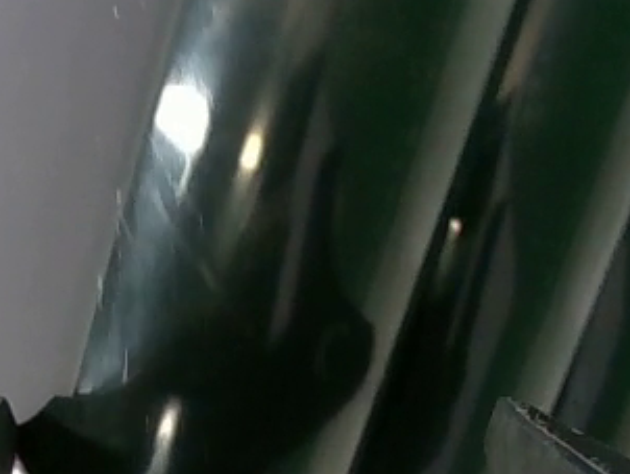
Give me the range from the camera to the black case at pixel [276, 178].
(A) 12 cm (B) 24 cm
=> (A) 12 cm
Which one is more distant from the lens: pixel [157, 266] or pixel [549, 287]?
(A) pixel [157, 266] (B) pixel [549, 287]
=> (B) pixel [549, 287]
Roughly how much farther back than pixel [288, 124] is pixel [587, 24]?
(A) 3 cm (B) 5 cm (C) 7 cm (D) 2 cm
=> (A) 3 cm
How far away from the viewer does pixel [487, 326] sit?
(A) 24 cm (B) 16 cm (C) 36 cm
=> (B) 16 cm
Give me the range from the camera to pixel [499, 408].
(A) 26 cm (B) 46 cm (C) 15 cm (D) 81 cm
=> (C) 15 cm
